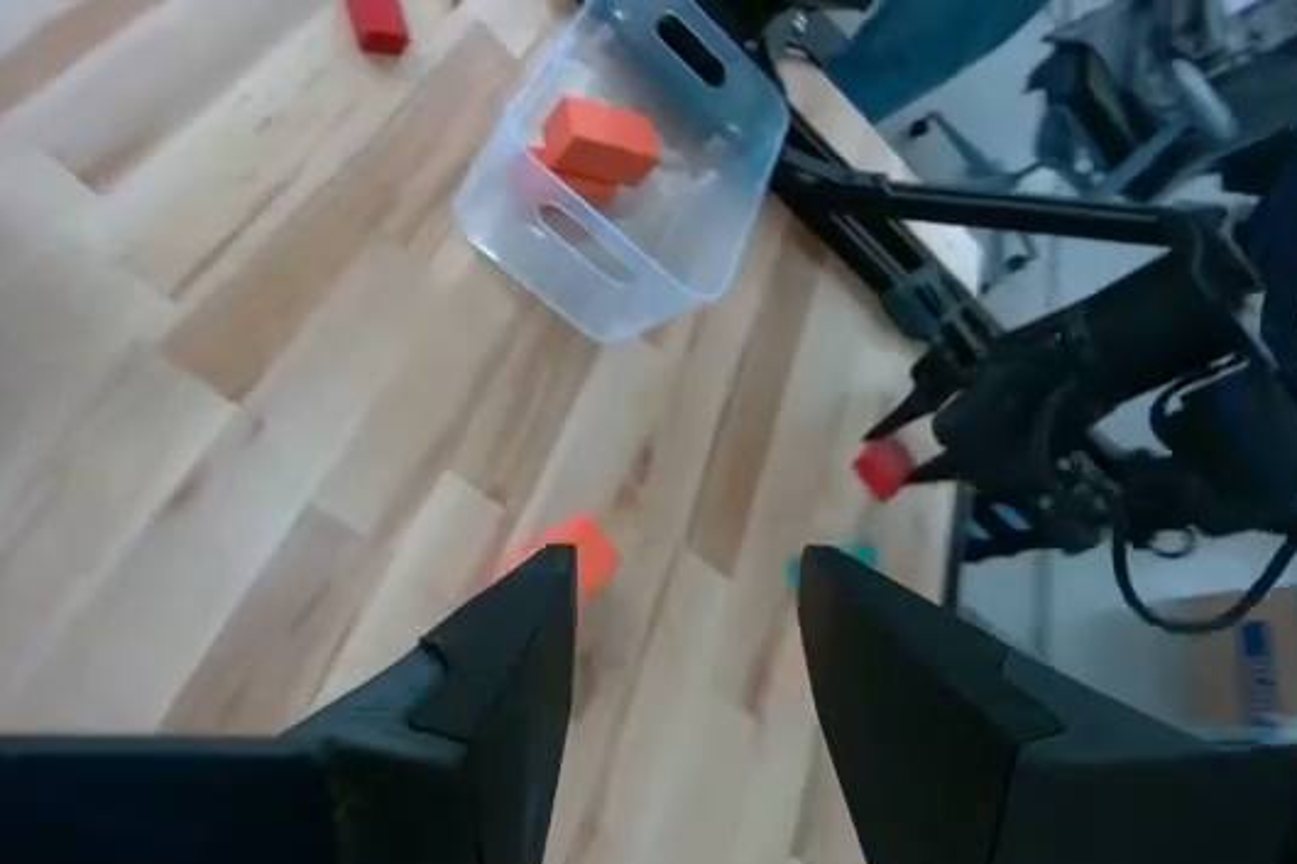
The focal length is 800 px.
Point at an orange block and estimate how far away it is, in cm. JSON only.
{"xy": [605, 145], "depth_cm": 43.7}
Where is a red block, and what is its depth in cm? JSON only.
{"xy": [375, 40], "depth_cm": 41.6}
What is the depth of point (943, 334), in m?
0.654
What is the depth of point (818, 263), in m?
0.611
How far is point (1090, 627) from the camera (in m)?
2.164
